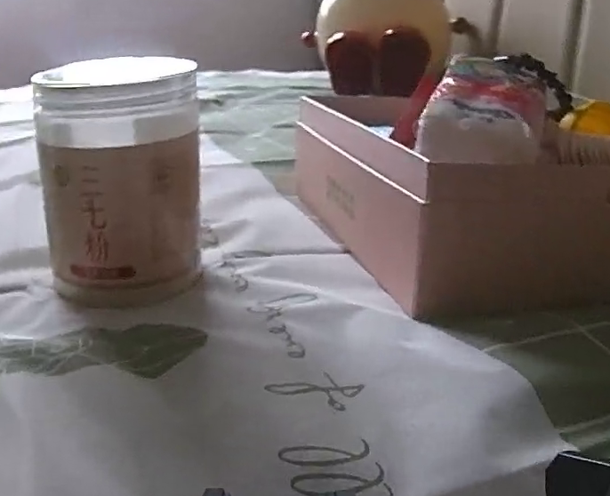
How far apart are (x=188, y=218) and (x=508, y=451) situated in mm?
176

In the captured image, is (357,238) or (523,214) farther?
(357,238)

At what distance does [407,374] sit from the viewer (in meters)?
0.22

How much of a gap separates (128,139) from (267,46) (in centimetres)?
211.3

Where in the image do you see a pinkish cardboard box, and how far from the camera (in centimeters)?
[542, 236], 27.5 centimeters

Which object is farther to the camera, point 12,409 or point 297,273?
point 297,273

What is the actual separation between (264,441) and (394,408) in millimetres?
44

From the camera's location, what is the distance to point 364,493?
16.8cm

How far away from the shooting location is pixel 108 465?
17.3 centimetres

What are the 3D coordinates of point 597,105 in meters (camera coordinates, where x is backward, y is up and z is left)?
(-0.357, 0.088, -0.169)

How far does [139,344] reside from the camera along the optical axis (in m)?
0.24

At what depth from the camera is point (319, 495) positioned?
6.55 inches

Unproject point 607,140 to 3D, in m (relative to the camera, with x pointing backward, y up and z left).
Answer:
(-0.326, 0.062, -0.160)

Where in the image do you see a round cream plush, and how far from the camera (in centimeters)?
[382,23], 100.3 centimeters

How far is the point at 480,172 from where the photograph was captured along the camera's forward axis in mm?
261

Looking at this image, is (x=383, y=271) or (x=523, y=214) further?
(x=383, y=271)

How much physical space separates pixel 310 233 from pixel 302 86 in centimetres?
76.0

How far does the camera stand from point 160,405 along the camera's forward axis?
202 millimetres

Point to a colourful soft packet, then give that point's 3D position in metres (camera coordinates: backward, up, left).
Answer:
[485,116], at (-0.286, 0.060, -0.079)

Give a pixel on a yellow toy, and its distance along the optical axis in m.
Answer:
[600, 121], 0.351 m

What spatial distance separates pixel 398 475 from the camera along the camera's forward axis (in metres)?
0.17
